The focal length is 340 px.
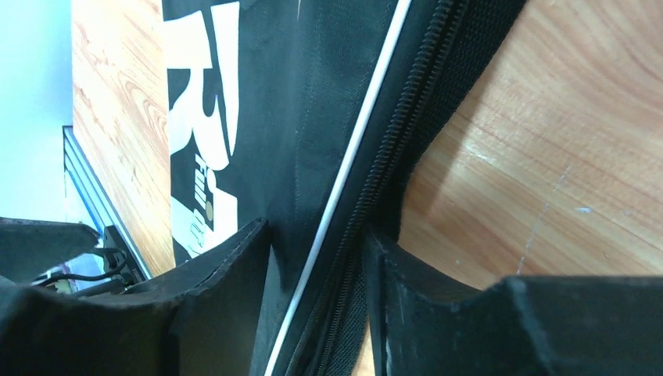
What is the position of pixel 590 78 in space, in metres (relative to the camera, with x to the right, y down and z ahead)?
(0.074, -0.030, 0.093)

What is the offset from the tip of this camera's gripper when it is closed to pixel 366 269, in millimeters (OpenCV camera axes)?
(20, 13, -25)

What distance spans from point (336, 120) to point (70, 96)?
0.536 meters

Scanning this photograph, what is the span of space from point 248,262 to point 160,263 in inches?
10.41

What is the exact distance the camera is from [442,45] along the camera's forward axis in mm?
101

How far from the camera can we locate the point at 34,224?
18.0cm

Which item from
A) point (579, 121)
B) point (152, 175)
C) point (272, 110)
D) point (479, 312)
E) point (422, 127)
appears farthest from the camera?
point (152, 175)

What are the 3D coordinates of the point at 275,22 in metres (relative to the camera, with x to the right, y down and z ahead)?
(-0.022, -0.070, 0.143)

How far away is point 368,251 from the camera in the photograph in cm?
11.6

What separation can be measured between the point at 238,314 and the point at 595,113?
119 mm

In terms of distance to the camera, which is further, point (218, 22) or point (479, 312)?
point (218, 22)

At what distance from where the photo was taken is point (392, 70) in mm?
102

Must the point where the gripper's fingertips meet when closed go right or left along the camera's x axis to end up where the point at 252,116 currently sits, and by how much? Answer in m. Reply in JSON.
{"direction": "left", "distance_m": 0.030}

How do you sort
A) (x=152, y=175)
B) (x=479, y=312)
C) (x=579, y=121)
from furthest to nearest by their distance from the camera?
(x=152, y=175), (x=579, y=121), (x=479, y=312)

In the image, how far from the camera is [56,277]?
1.121 feet

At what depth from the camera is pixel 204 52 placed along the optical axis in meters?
0.182

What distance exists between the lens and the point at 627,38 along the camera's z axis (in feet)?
0.287

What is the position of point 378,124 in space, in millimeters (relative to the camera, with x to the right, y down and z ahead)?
(16, -20, 108)

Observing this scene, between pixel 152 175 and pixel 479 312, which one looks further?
pixel 152 175

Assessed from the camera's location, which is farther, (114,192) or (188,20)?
(114,192)

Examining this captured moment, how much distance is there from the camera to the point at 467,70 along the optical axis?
11.0 cm

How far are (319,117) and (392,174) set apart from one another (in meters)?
0.035

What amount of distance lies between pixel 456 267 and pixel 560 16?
8.8cm

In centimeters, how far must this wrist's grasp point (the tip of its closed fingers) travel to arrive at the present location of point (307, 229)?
1.6

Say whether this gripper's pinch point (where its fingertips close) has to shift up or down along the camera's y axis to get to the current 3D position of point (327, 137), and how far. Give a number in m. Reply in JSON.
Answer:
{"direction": "up", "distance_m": 0.036}

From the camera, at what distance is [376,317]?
100 millimetres

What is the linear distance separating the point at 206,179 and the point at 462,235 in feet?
0.474
